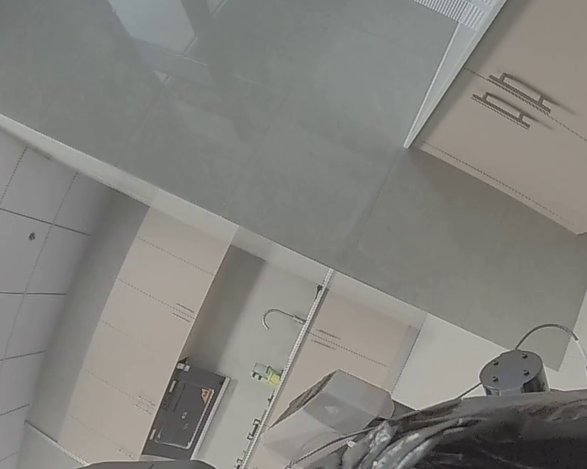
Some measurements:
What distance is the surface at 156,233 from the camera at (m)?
2.783 metres
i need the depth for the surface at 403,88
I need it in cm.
112.6 centimetres
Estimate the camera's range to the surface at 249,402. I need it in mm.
2761 millimetres
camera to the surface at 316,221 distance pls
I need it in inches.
41.9 inches
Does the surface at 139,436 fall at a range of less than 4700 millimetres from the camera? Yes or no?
Yes
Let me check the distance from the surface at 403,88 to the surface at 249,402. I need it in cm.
254.0 centimetres
